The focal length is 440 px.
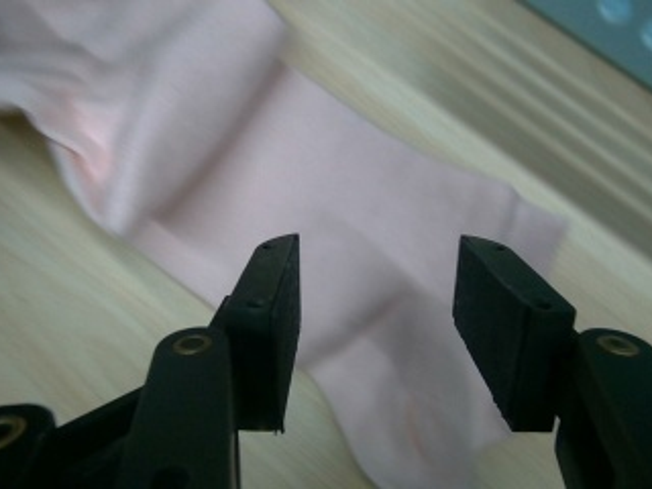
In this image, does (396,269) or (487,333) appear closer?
(487,333)

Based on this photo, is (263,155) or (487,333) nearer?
(487,333)

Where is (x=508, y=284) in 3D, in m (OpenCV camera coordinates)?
(0.032, 0.007, 0.077)

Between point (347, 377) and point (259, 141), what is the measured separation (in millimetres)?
84

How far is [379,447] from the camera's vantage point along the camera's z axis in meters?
0.14

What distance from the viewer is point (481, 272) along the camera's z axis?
87 millimetres

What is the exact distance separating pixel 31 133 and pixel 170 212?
0.197 feet

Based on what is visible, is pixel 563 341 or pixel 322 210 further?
pixel 322 210

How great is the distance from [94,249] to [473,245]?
0.13 meters

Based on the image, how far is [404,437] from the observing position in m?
0.14

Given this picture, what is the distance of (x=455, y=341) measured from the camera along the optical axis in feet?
0.46

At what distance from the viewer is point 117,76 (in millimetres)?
157

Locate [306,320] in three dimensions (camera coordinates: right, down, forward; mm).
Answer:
(-6, 25, 145)

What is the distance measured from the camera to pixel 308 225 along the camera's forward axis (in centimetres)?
14.8

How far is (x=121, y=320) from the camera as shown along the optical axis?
5.95 inches

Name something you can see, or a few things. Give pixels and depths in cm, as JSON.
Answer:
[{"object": "flat sock", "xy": [369, 223], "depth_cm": 14.6}]

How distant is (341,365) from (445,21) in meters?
0.12

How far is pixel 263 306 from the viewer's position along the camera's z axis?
73mm
